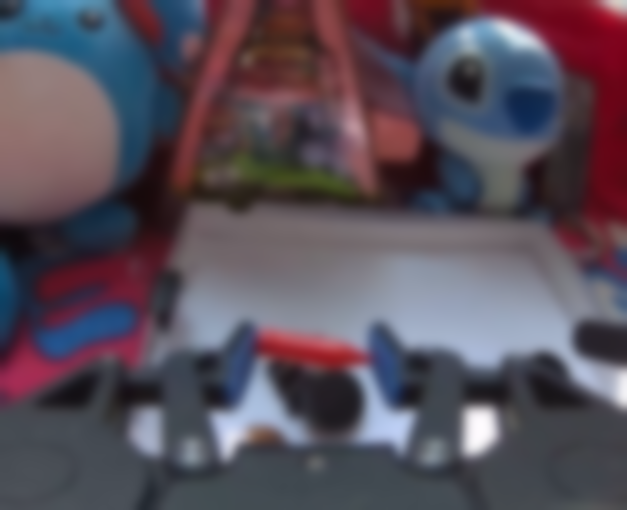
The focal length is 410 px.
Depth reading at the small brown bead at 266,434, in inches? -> 7.2 inches
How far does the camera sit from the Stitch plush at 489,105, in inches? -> 10.5 inches
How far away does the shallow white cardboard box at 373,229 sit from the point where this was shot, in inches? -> 12.4 inches
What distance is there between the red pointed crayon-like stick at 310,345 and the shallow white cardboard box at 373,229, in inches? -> 7.0 inches
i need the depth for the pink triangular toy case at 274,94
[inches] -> 10.6 inches
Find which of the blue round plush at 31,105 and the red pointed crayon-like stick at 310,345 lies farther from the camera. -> The blue round plush
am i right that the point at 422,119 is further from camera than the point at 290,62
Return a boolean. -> True
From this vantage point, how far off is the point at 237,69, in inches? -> 10.1 inches
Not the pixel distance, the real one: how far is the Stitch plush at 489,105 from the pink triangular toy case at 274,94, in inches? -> 6.2 inches
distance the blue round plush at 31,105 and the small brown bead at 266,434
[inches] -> 9.0 inches
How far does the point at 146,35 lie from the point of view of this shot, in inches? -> 9.5 inches
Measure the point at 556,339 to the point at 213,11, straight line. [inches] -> 14.1 inches
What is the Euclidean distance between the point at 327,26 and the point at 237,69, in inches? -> 2.8 inches
